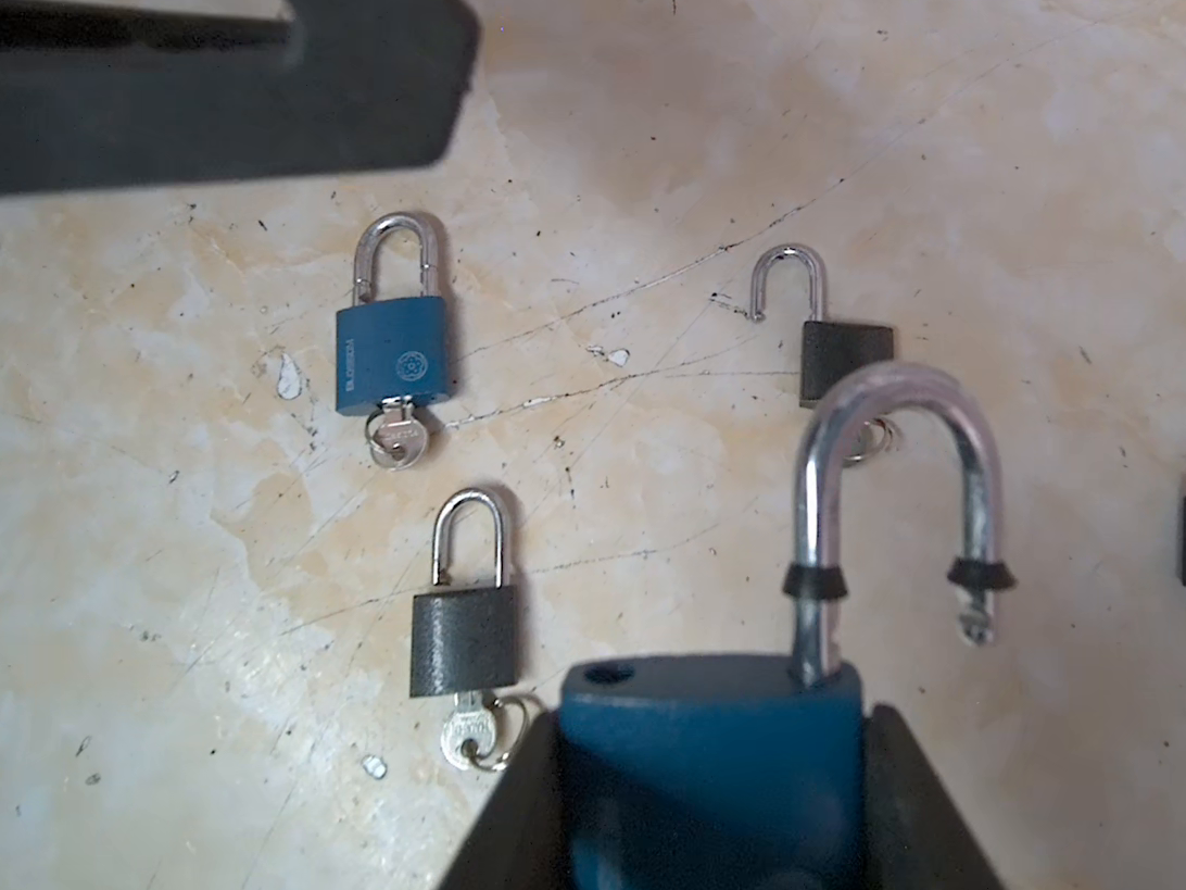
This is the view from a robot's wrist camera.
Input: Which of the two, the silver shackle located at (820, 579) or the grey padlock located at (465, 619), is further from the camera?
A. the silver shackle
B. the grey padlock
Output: B. the grey padlock
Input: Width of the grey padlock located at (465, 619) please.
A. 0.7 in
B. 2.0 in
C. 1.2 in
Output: C. 1.2 in
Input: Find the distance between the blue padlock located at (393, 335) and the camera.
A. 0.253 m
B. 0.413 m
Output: A. 0.253 m
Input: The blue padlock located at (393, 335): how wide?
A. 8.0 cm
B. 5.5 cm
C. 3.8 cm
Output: C. 3.8 cm
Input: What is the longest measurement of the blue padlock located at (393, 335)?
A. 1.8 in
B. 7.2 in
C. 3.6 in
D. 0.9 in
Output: C. 3.6 in
